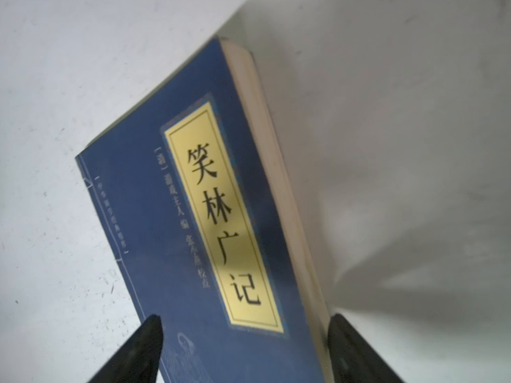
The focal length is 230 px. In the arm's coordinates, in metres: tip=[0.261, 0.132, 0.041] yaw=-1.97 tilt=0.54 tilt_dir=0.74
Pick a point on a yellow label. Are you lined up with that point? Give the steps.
Yellow label: at (195, 141)
Where the gripper would land: (252, 312)
Offset right in the picture ≈ -0.025 m
Offset up in the picture ≈ 0.068 m
Picture right, in the arm's axes = (cos(yaw), sin(yaw)) = (cos(-1.97), sin(-1.97)) = (-0.389, -0.921)
Picture up, in the arm's axes = (-sin(yaw), cos(yaw)) = (0.921, -0.389)
Move = offset right × picture right + offset up × picture up = -0.025 × (-0.389, -0.921) + 0.068 × (0.921, -0.389) = (0.072, -0.003) m
New position = tip + move = (0.261, 0.132) + (0.072, -0.003) = (0.333, 0.129) m
Distance to move = √(0.072² + (-0.003)²) = 0.072 m
Lined up (within 0.02 m)? 0.072 ≥ 0.02, so no
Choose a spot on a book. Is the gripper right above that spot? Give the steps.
Book: at (183, 171)
Where the gripper would land: (252, 312)
Offset right in the picture ≈ -0.033 m
Offset up in the picture ≈ 0.055 m
Picture right, in the arm's axes = (cos(yaw), sin(yaw)) = (cos(-1.97), sin(-1.97)) = (-0.389, -0.921)
Picture up, in the arm's axes = (-sin(yaw), cos(yaw)) = (0.921, -0.389)
Move = offset right × picture right + offset up × picture up = -0.033 × (-0.389, -0.921) + 0.055 × (0.921, -0.389) = (0.063, 0.009) m
New position = tip + move = (0.261, 0.132) + (0.063, 0.009) = (0.324, 0.141) m
Distance to move = √(0.063² + 0.009²) = 0.064 m
Lined up (within 0.02 m)? 0.064 ≥ 0.02, so no
